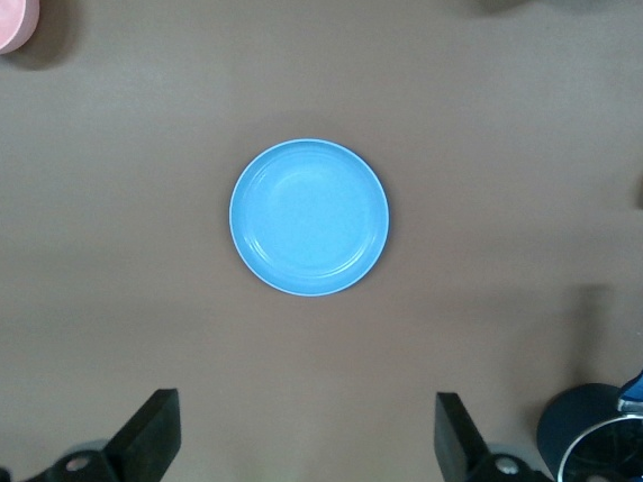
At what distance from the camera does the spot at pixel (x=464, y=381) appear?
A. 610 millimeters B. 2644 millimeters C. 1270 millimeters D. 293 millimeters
A
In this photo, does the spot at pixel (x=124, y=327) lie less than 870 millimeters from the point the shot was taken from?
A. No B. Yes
B
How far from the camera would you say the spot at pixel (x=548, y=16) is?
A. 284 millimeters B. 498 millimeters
B
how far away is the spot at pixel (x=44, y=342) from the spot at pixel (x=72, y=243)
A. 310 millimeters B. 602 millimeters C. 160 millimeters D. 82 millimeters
C
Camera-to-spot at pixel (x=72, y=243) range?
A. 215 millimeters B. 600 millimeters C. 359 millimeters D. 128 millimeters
B
